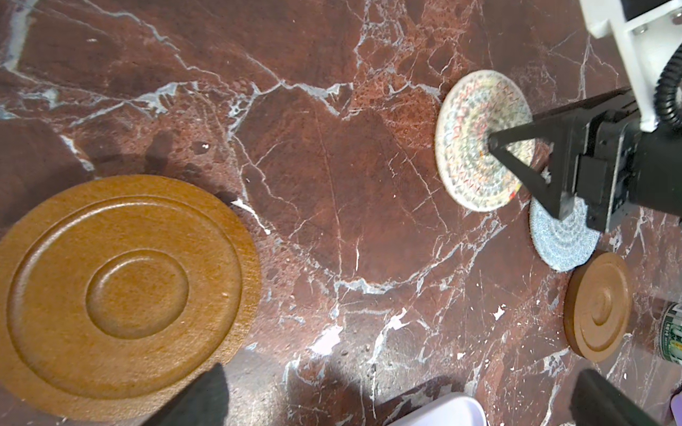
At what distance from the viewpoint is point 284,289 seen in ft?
0.746

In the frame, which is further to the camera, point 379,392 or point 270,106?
point 379,392

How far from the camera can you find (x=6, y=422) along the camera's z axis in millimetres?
189

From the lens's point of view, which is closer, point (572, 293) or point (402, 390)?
point (402, 390)

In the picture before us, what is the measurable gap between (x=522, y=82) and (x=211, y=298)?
0.283 meters

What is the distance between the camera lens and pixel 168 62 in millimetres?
194

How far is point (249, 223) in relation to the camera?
0.710 ft

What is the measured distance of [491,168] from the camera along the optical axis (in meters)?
0.273

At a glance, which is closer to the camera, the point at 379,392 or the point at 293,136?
the point at 293,136

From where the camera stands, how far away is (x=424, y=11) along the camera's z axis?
0.801 feet

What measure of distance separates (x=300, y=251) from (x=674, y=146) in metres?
0.225

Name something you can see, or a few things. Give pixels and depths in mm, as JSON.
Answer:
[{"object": "brown coaster", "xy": [116, 297], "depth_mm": 192}]

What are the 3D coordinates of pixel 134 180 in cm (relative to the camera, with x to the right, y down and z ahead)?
(-9.5, -1.5, 18.5)

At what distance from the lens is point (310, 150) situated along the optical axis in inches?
8.83

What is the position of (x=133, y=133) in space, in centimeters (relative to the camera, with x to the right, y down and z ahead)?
(-10.0, -3.7, 19.3)

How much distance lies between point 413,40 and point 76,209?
0.694ft

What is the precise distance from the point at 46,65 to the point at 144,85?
3.6 cm

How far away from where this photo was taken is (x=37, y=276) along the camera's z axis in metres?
0.179
